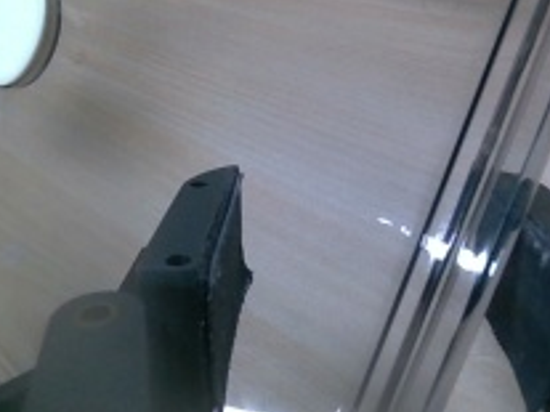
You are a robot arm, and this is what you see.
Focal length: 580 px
range to the surface at 89,192:
186 mm
range the surface at 89,192 to the surface at 386,54:
102 mm
the surface at 328,144 observed depth:
152 mm
closest to lens, the surface at 192,341 or the surface at 455,115:
the surface at 192,341
distance the surface at 527,139 to the surface at 328,144:
51 mm
Distance (the surface at 168,381, the surface at 192,341):
7 mm
farther target (the surface at 168,381, the surface at 527,139):
the surface at 527,139
